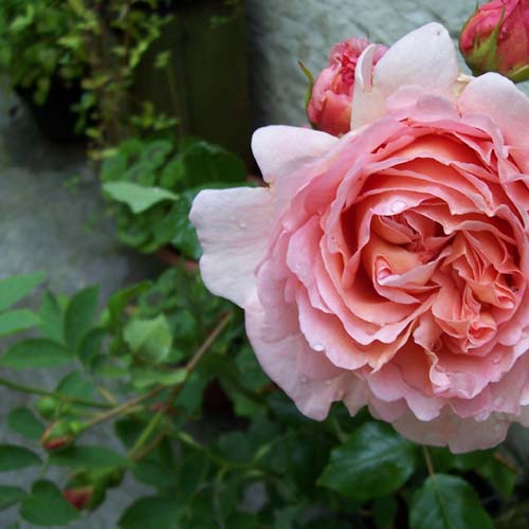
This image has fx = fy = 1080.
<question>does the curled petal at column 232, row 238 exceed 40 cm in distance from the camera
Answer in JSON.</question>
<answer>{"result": false}</answer>
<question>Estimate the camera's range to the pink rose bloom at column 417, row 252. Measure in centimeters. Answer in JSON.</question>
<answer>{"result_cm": 26.2}</answer>
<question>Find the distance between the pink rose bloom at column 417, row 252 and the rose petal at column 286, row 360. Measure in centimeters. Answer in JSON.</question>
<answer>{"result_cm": 4.2}</answer>
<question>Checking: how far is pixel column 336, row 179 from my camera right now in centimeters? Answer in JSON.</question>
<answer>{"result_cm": 25.2}</answer>
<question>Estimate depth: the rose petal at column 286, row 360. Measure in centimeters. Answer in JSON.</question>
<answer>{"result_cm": 26.7}</answer>
